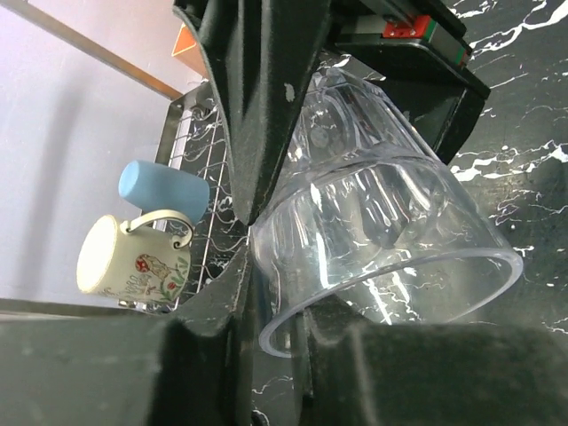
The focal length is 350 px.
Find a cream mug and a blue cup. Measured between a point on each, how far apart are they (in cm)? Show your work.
Cream mug: pixel (133, 262), depth ≈ 42.2 cm
Blue cup: pixel (153, 186), depth ≈ 44.6 cm
Offset across the image ≈ 9.5 cm
Depth offset = 44.6 − 42.2 = 2.4 cm
Distance = √(offset across the image² + depth offset²) = √(9.5² + 2.4²) = 9.8 cm
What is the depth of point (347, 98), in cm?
12.7
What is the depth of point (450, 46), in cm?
13.1
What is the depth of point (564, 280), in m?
0.249
